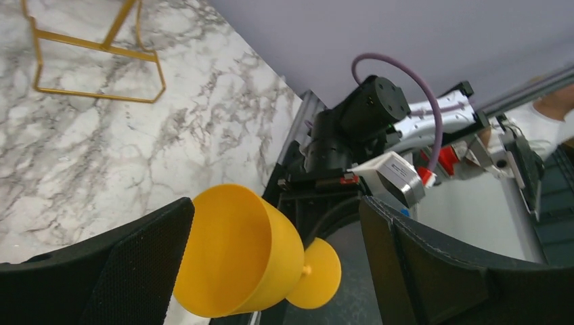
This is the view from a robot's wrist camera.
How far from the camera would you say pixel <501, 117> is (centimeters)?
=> Somewhere near 70.5 centimeters.
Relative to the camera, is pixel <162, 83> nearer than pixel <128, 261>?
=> no
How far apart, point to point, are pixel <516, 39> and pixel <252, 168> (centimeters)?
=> Around 61.9 centimeters.
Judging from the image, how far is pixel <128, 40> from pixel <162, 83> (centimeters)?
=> About 11.3 centimeters.
